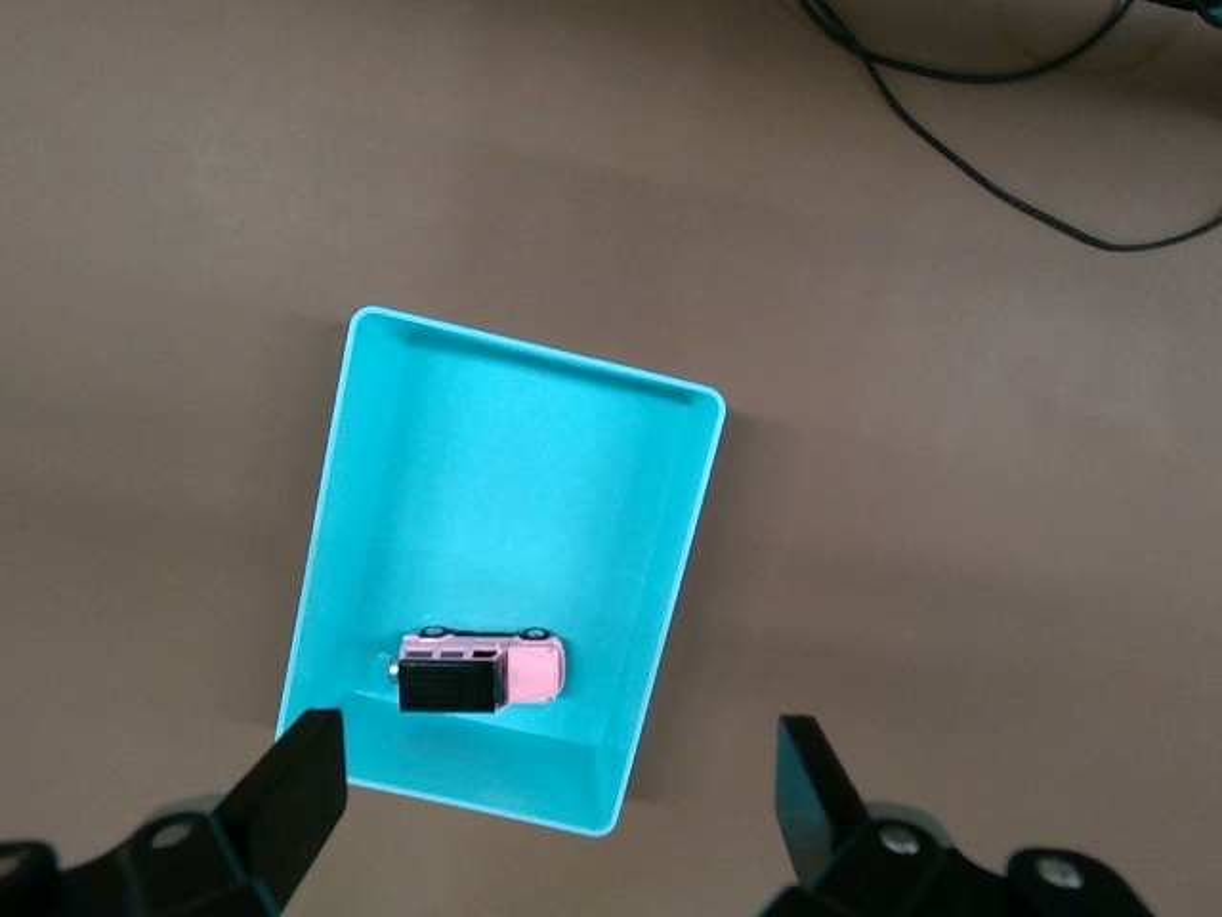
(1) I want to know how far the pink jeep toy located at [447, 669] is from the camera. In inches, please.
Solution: approximately 21.2 inches
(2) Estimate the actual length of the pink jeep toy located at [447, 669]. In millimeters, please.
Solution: approximately 128 millimeters
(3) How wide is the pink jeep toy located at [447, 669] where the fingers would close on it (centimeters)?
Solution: approximately 5.9 centimeters
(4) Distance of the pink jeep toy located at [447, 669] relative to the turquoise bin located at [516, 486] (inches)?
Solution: approximately 5.7 inches
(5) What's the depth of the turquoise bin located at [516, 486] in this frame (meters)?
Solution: approximately 0.573 meters
